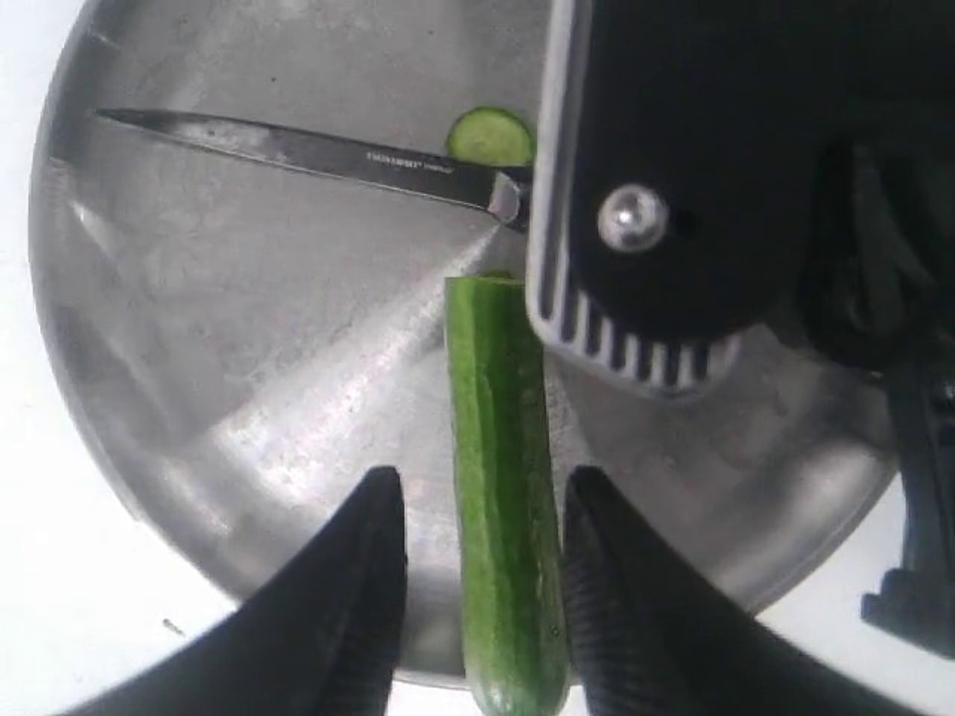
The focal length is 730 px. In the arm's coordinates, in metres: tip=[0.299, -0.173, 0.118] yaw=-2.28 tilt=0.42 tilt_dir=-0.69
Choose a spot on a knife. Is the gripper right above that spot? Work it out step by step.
Knife: at (499, 193)
Going straight down, the gripper lands at: (482, 451)
Gap right in the image: about 0.004 m
Gap up in the image: about 0.076 m
Image right, in the arm's axes = (cos(yaw), sin(yaw)) = (cos(-2.28), sin(-2.28)) = (-0.651, -0.759)
Image up, in the arm's axes = (-sin(yaw), cos(yaw)) = (0.759, -0.651)
Move = gap right * image right + gap up * image up = 0.004 * (-0.651, -0.759) + 0.076 * (0.759, -0.651) = (0.055, -0.053) m
Goal = tip + move = (0.299, -0.173) + (0.055, -0.053) = (0.354, -0.226) m
Length of the move = sqrt(0.055^2 + (-0.053)^2) = 0.076 m
Lined up (within 0.02 m)? 0.076 >= 0.02, so no
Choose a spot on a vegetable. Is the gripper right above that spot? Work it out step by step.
Vegetable: at (488, 134)
Going straight down, the gripper lands at: (482, 451)
Gap right in the image: about 0.001 m
Gap up in the image: about 0.094 m
Image right, in the arm's axes = (cos(yaw), sin(yaw)) = (cos(-2.28), sin(-2.28)) = (-0.651, -0.759)
Image up, in the arm's axes = (-sin(yaw), cos(yaw)) = (0.759, -0.651)
Move = gap right * image right + gap up * image up = 0.001 * (-0.651, -0.759) + 0.094 * (0.759, -0.651) = (0.071, -0.062) m
Goal = tip + move = (0.299, -0.173) + (0.071, -0.062) = (0.370, -0.235) m
Length of the move = sqrt(0.071^2 + (-0.062)^2) = 0.094 m
Lined up (within 0.02 m)? 0.094 >= 0.02, so no
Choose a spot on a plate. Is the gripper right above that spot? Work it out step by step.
Plate: at (240, 313)
Going straight down, the gripper lands at: (482, 451)
Gap right in the image: about -0.073 m
Gap up in the image: about 0.041 m
Image right, in the arm's axes = (cos(yaw), sin(yaw)) = (cos(-2.28), sin(-2.28)) = (-0.651, -0.759)
Image up, in the arm's axes = (-sin(yaw), cos(yaw)) = (0.759, -0.651)
Move = gap right * image right + gap up * image up = -0.073 * (-0.651, -0.759) + 0.041 * (0.759, -0.651) = (0.079, 0.029) m
Goal = tip + move = (0.299, -0.173) + (0.079, 0.029) = (0.378, -0.144) m
Length of the move = sqrt(0.079^2 + 0.029^2) = 0.084 m
Lined up (within 0.02 m)? 0.084 >= 0.02, so no
